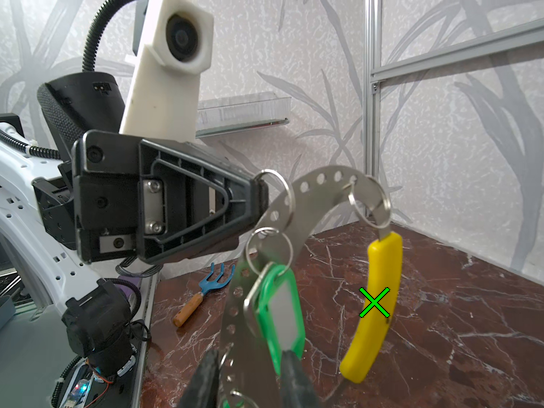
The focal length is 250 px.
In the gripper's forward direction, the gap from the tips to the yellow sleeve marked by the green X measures 0.026 m.
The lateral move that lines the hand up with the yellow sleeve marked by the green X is 0.062 m to the right.
